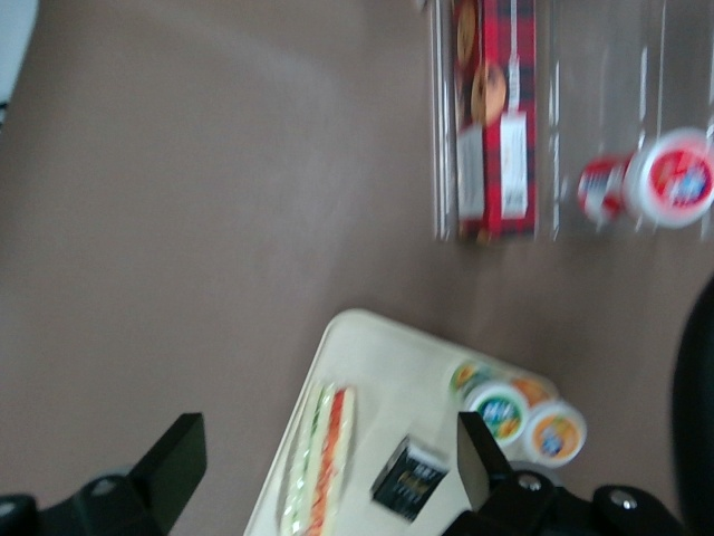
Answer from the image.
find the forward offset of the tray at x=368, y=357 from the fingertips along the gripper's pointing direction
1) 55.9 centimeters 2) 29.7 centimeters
2)
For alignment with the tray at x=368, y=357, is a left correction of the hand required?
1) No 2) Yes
1)
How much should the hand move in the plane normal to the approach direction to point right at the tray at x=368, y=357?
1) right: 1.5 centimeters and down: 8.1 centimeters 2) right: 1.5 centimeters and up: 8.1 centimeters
1)
